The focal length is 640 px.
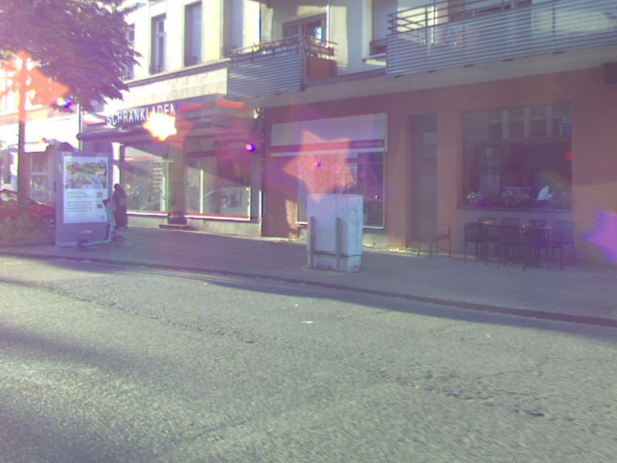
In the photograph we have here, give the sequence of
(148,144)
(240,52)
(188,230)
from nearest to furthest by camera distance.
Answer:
(240,52) → (188,230) → (148,144)

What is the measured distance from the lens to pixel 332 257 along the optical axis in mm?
11868

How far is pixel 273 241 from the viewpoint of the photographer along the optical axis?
59.2 feet

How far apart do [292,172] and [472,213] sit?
6.10 m

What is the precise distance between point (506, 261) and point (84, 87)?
13303 mm

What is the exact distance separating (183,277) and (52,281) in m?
2.09

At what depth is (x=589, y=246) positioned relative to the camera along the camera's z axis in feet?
38.4

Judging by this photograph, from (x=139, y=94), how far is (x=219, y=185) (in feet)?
14.5

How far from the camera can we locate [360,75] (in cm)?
1414

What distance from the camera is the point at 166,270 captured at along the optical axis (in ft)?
44.5

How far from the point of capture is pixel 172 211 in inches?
937

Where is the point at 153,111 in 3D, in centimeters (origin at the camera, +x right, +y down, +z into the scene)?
(-494, -379, 2112)

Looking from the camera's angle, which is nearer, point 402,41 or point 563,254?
point 563,254

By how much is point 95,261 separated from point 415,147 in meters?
7.70

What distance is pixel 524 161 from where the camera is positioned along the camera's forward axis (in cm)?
1880

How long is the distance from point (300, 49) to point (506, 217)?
6576 millimetres

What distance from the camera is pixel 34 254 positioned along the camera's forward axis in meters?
16.5

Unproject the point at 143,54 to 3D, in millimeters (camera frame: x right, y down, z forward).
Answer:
(-6101, -6449, 24402)

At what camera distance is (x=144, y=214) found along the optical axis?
24.6m

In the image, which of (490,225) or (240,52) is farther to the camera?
(240,52)

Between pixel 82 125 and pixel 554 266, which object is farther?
pixel 82 125

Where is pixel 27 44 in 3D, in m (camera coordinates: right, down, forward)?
(-7.81, -5.13, 18.69)

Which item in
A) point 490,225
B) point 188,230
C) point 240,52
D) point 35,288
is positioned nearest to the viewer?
point 35,288
